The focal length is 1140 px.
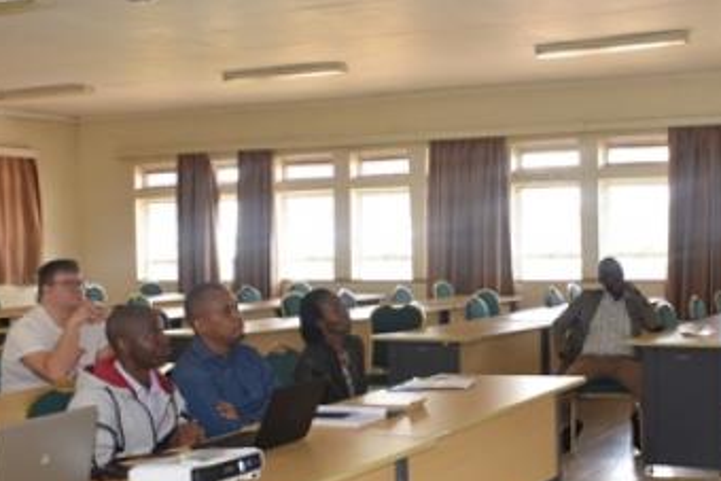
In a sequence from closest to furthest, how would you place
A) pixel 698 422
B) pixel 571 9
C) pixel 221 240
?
pixel 698 422, pixel 571 9, pixel 221 240

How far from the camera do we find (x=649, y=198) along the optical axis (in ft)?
36.4

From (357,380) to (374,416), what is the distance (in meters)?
0.98

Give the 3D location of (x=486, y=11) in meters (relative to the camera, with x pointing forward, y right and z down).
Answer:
(7.43, 0.83, -1.49)

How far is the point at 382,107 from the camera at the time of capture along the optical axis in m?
12.0

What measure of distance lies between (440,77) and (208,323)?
23.1ft

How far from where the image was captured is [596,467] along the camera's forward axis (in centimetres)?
639

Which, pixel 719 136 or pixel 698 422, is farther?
pixel 719 136

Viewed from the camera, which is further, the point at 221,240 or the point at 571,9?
the point at 221,240

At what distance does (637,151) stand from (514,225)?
143cm

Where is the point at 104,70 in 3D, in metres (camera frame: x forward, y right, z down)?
(9.72, -2.11, -1.40)

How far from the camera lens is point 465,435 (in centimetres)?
391

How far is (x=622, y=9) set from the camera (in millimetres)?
7343

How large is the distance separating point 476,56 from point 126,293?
6.05 metres

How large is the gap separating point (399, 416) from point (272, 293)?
8.80m

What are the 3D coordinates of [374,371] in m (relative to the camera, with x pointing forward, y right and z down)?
(7.47, 0.09, 0.87)

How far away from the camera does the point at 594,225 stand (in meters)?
11.2

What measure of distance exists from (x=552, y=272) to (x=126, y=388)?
8478 millimetres

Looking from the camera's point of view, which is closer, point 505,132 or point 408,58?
point 408,58

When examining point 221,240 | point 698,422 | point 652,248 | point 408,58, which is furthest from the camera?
point 221,240

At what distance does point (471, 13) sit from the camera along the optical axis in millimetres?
7502

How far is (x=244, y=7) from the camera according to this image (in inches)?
281

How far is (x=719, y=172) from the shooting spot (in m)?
10.4
